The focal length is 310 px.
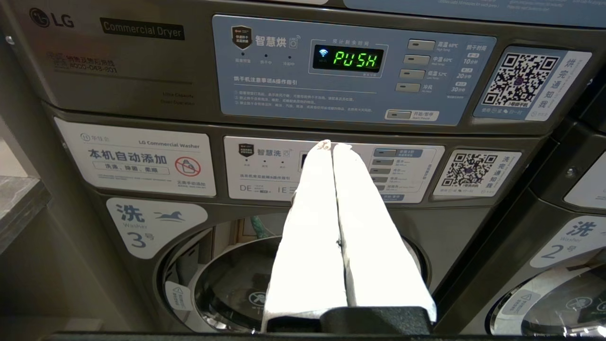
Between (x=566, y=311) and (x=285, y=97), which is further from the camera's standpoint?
(x=566, y=311)

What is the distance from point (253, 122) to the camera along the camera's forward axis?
1.183ft

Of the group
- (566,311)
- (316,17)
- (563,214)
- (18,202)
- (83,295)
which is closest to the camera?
(316,17)

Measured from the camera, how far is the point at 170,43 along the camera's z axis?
0.997 feet

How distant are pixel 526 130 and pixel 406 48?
0.213m

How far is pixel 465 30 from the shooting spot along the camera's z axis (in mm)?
304

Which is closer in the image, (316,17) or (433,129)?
(316,17)

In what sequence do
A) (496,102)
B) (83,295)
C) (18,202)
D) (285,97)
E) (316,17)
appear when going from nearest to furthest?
(316,17) < (285,97) < (496,102) < (18,202) < (83,295)

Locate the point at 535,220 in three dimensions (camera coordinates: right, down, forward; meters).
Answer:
(0.402, 0.081, 0.543)

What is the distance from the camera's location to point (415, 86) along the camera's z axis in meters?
0.340

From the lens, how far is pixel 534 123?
1.290 feet

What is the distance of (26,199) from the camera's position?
0.453 metres

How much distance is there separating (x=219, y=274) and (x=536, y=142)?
565mm

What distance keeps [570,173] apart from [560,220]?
0.092 metres

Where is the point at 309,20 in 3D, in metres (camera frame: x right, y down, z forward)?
(0.005, -0.143, 0.290)

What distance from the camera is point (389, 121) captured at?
0.366 metres

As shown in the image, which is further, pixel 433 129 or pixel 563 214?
pixel 563 214

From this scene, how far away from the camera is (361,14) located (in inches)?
11.33

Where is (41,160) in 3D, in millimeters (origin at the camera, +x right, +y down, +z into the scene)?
(-372, -19, 441)

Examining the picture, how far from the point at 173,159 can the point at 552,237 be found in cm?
63.1

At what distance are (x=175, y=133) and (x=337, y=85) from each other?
198 mm

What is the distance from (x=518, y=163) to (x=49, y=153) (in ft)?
2.161

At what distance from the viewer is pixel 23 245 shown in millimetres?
537
